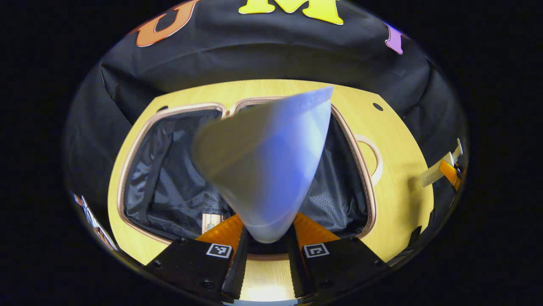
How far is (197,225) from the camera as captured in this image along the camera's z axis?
13.9cm

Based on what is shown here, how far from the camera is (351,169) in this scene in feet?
0.638

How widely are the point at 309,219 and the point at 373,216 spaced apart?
116 millimetres

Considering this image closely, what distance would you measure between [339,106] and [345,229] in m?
0.387

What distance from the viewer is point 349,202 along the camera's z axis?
7.12 inches

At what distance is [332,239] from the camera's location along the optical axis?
72 mm

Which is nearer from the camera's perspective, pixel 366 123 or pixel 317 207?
pixel 317 207

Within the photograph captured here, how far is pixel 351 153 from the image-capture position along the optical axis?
20.1cm

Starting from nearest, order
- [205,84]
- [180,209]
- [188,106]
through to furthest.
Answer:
[180,209] → [188,106] → [205,84]

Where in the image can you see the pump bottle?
(432, 175)

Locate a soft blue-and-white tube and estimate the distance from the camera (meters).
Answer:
[267, 169], 0.088 meters

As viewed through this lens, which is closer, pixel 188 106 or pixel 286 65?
pixel 188 106

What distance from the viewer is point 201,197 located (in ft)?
0.548

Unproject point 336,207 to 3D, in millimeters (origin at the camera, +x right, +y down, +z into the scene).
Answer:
(108, 99, 186)

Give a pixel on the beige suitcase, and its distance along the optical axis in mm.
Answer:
(368, 186), 157 mm

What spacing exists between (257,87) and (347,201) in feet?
1.452

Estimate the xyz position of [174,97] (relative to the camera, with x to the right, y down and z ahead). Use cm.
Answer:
(-38.1, -25.3, 38.6)

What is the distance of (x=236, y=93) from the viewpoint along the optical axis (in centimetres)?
38.3

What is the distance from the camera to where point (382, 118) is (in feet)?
1.175
